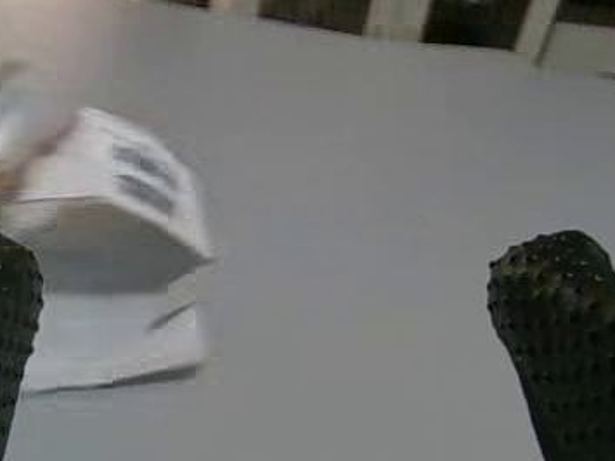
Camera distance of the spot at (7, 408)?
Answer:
Roughly 8.4 cm.
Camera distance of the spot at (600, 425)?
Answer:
Roughly 8.3 cm.
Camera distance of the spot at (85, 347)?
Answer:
Roughly 21.8 cm.
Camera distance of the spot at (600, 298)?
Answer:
Roughly 8.5 cm.
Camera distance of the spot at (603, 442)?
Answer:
Roughly 8.3 cm.
